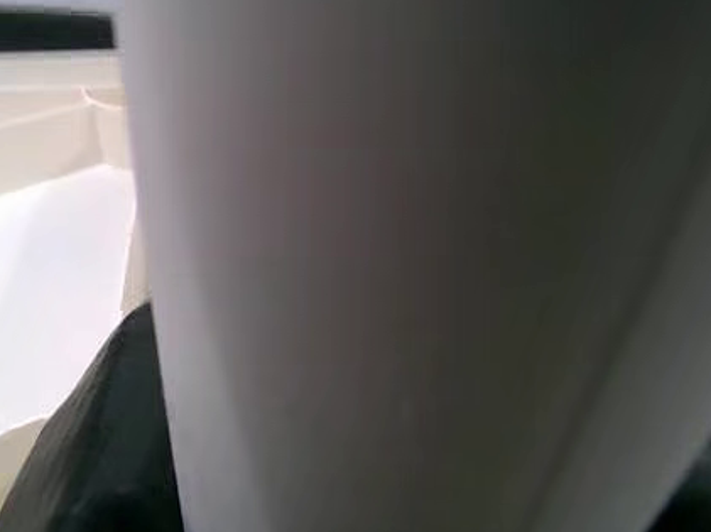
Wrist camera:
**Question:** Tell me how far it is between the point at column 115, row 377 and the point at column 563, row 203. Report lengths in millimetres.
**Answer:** 45 mm.

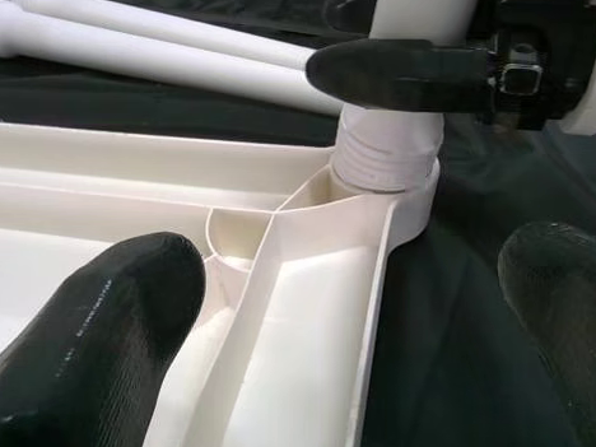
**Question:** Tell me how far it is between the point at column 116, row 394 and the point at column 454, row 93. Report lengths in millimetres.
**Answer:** 160 mm.

